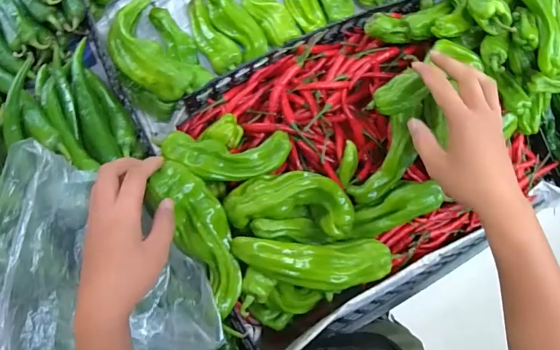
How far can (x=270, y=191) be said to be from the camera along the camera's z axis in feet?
1.48

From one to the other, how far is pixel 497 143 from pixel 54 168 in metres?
0.41

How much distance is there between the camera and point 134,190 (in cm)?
35.7

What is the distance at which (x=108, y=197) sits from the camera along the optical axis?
35.5 cm

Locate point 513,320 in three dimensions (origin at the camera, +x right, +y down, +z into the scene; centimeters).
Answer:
(22.0, 13.3, 33.3)

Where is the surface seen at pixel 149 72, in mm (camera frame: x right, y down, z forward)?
(-157, -126, 480)

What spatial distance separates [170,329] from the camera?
41.0 centimetres

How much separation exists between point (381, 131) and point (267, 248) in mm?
208

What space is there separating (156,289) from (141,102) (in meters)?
0.25

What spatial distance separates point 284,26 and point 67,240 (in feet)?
1.28

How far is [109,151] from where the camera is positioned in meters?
0.44

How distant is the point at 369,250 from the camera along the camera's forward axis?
46.4 centimetres

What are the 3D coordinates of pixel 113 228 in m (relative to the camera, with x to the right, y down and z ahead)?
(-0.146, 0.042, 0.342)

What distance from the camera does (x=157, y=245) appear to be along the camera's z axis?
0.35 m

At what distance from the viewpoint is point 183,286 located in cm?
42.8

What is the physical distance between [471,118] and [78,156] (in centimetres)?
39.8

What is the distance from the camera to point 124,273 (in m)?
0.33
